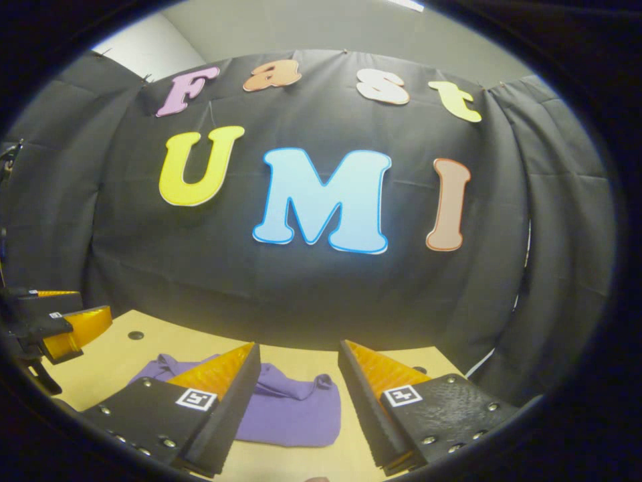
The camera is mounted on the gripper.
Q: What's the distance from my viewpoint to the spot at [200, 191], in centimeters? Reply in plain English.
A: The spot at [200, 191] sits 55.7 cm from the camera.
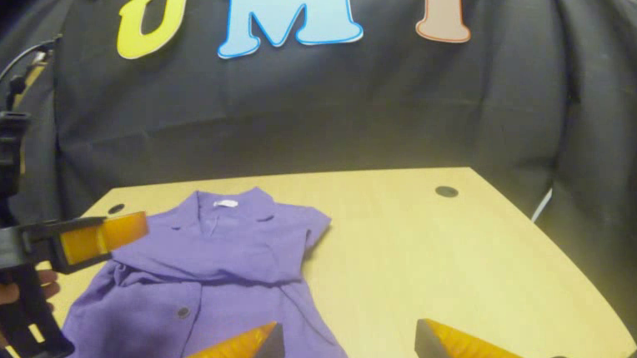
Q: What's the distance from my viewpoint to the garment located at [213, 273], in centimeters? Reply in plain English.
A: The garment located at [213, 273] sits 32.4 cm from the camera.
